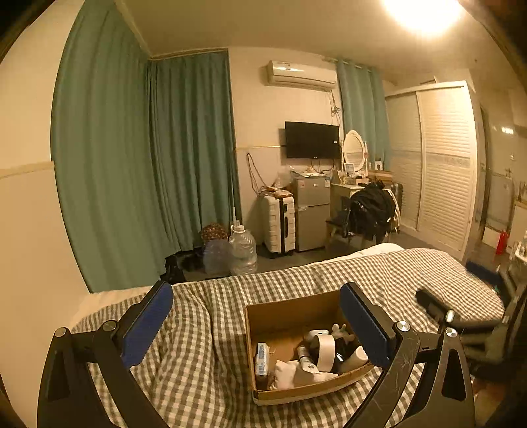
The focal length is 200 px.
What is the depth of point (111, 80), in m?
0.83
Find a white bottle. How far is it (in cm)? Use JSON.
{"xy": [244, 259], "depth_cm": 173.4}
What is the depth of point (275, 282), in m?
0.57
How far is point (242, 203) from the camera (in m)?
2.29
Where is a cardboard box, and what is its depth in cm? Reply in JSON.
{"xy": [280, 324], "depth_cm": 40.2}
